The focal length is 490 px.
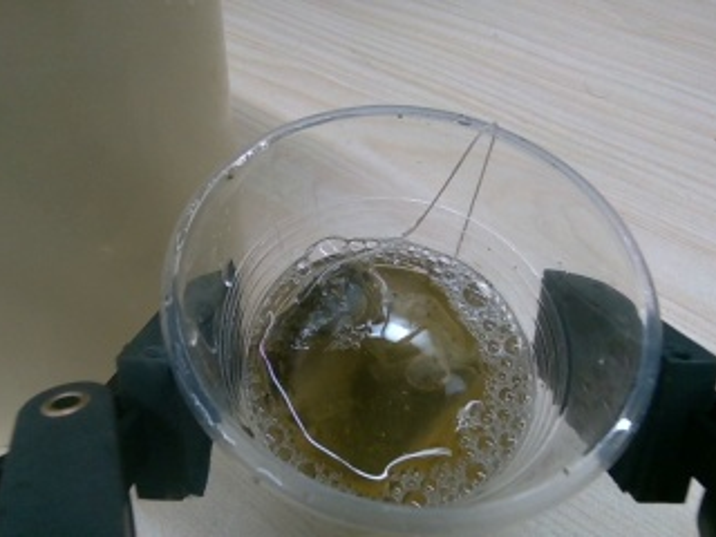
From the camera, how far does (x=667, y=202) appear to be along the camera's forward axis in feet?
0.691

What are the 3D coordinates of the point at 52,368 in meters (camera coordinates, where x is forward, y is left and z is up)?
(0.127, 0.082, -0.027)

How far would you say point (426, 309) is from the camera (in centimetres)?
12.7

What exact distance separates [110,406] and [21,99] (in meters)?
0.051

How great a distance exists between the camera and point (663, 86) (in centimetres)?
25.8

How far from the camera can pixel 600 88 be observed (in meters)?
0.255

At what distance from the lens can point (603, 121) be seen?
0.785 ft

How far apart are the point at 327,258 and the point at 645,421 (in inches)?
3.26

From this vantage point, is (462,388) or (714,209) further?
(714,209)

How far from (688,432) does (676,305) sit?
0.416 feet

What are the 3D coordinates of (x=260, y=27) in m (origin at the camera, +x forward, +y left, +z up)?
(0.272, 0.055, 0.136)

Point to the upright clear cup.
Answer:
(406,325)

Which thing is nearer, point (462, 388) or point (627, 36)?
point (462, 388)

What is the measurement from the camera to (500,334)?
12.2cm

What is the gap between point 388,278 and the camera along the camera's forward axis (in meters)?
0.131

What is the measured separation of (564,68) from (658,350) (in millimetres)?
232

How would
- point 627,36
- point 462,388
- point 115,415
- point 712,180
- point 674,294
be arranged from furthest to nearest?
point 627,36 → point 712,180 → point 674,294 → point 462,388 → point 115,415

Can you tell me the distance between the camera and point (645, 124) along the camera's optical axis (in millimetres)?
240
